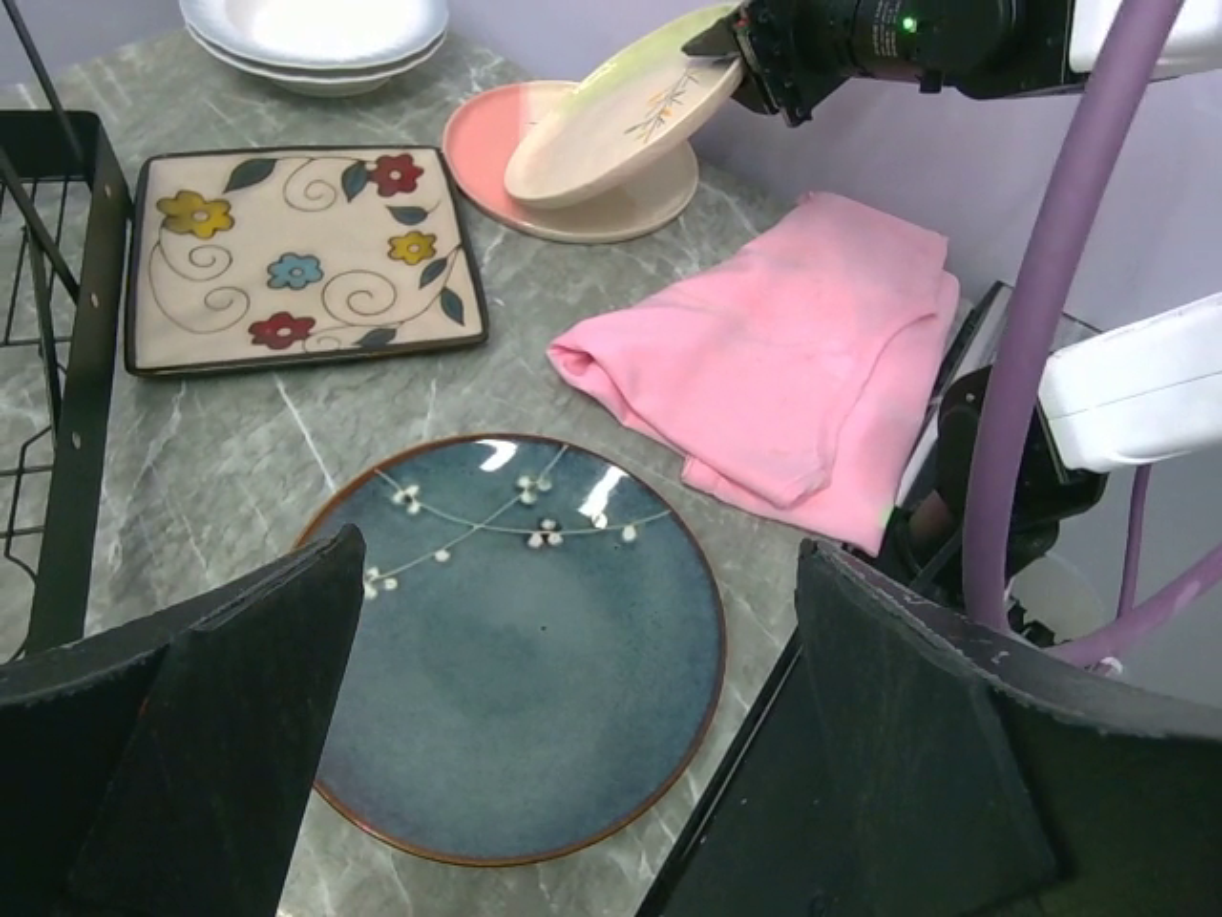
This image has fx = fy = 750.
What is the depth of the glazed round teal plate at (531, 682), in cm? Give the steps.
Real size ≈ 20.9 cm
Opposite edges: (504, 436), (530, 860)
Size in pixels = √((530 − 504)² + (860 − 436)²) = 425 px
Depth = focal length × real size / size in pixels = 750 × 20.9 / 425 = 36.9 cm
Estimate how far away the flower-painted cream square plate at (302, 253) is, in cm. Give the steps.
Real size ≈ 21.2 cm
Opposite edges: (132, 267), (469, 244)
Size in pixels = √((469 − 132)² + (267 − 244)²) = 338 px
Depth = focal length × real size / size in pixels = 750 × 21.2 / 338 = 47.0 cm
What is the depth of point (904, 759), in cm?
9.5
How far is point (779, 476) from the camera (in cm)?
44.6
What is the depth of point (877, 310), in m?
0.540
